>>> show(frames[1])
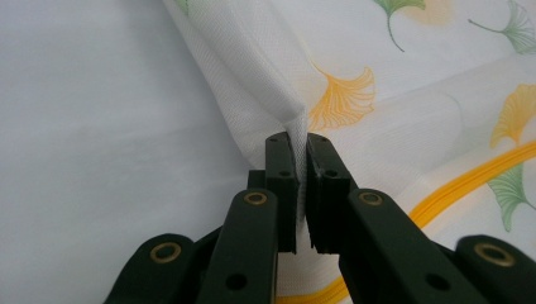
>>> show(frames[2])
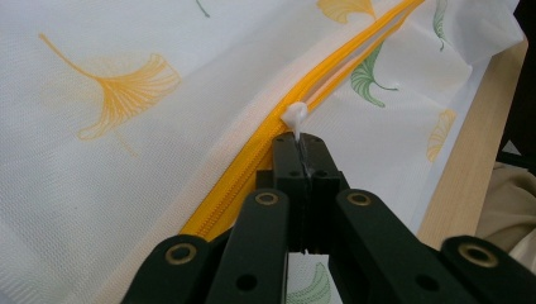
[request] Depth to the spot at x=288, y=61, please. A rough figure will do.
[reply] 17 cm from the camera.
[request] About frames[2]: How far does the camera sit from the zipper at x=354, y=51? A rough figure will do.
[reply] It's about 19 cm away.
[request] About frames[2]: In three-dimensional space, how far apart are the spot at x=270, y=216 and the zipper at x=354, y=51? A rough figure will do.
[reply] Just about 16 cm.
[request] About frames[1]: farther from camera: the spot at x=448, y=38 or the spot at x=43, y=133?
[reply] the spot at x=448, y=38
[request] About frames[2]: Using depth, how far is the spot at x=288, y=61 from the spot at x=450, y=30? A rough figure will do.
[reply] About 19 cm apart.
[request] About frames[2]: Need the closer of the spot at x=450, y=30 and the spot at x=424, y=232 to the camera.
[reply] That would be the spot at x=424, y=232.
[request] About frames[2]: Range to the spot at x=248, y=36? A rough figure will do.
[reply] Close to 16 cm.
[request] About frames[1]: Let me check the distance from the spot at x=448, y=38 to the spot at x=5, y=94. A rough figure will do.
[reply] About 27 cm.
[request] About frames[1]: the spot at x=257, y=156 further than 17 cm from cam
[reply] No.
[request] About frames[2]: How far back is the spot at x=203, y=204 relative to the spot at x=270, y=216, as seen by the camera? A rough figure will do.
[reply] Close to 4 cm.
